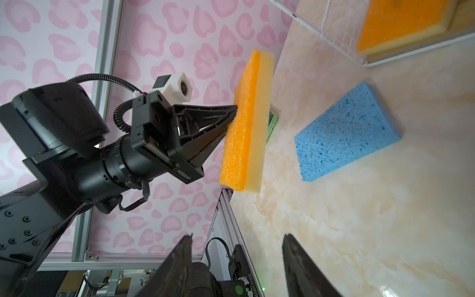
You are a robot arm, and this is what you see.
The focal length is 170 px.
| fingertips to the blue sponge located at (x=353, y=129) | right: 14.0 cm, up: 2.0 cm, forward: 12.1 cm |
